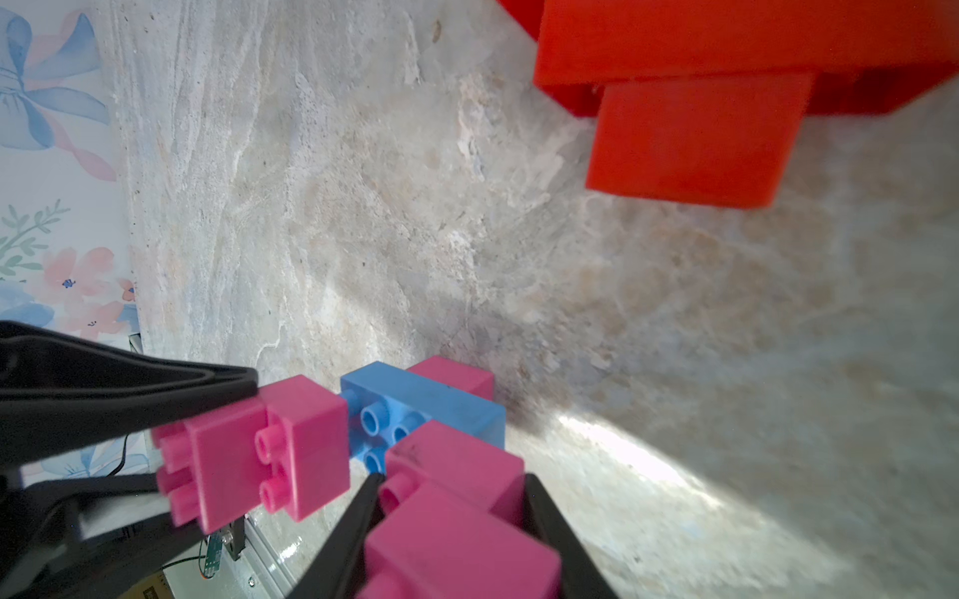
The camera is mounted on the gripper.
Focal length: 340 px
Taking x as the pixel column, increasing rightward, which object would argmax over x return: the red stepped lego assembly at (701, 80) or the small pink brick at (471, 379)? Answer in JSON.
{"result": "the red stepped lego assembly"}
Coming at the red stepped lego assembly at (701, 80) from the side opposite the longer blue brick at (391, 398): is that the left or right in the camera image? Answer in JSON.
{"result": "right"}
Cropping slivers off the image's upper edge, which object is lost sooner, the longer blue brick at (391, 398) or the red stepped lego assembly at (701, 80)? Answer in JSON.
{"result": "the red stepped lego assembly"}
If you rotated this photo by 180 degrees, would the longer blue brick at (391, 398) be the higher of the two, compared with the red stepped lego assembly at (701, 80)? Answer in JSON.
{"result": "yes"}
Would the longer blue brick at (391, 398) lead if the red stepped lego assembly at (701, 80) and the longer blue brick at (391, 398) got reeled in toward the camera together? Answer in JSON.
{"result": "no"}
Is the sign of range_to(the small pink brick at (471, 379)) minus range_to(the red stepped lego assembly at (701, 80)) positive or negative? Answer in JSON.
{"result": "positive"}
